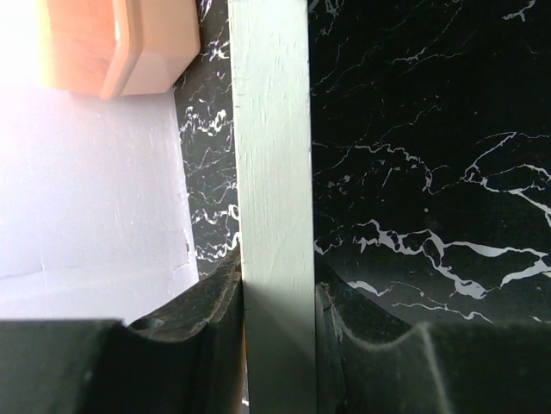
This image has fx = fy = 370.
> How much distance separates the camera from the spot at pixel (x=126, y=56) (cm)? Digits only.
49.6
> Please give distance of the spot at pixel (x=542, y=284) from the spot at pixel (x=413, y=113). Answer in cm. Digits only.
13.2
> Camera-to-spot at pixel (x=65, y=264) range (cm)? Digits only.
59.8
